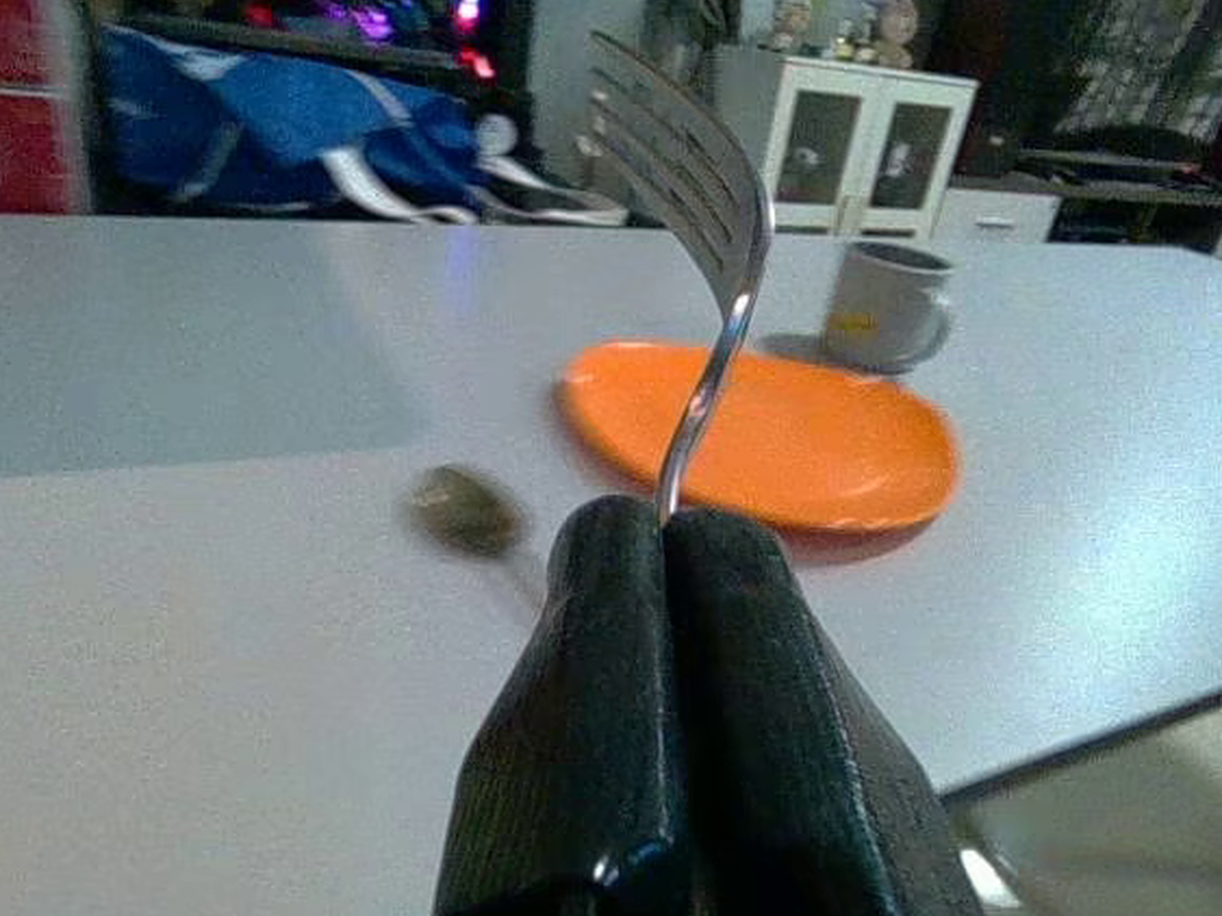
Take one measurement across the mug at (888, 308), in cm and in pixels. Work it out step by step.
True size ≈ 8.5 cm
Opposite edges: (833, 292), (950, 326)
Apparent size = sqrt((950 - 833)^2 + (326 - 292)^2) = 122 px
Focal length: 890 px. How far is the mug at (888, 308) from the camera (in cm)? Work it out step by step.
Distance from the camera = focal length * true size / apparent size = 890 * 8.5 / 122 = 62.0 cm
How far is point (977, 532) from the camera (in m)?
0.446
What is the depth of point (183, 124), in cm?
83.3
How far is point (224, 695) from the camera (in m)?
0.286
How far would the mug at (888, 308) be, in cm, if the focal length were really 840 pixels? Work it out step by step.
Distance from the camera = focal length * true size / apparent size = 840 * 8.5 / 122 = 58.5 cm
